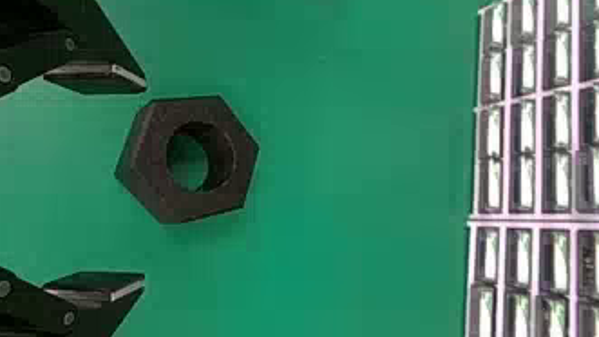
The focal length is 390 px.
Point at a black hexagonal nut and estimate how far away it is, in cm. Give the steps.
Position in the image: (199, 118)
Edges: (117, 165), (256, 155)
Span in pixels = √((256 - 117)² + (165 - 155)²) = 139 px
Actual span ≈ 9.6 cm
Distance from the camera = focal length × actual span / span in pixels = 390 × 9.6 / 139 = 26.9 cm
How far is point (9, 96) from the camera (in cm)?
25.6
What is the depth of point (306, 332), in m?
0.382
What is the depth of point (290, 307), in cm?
37.2
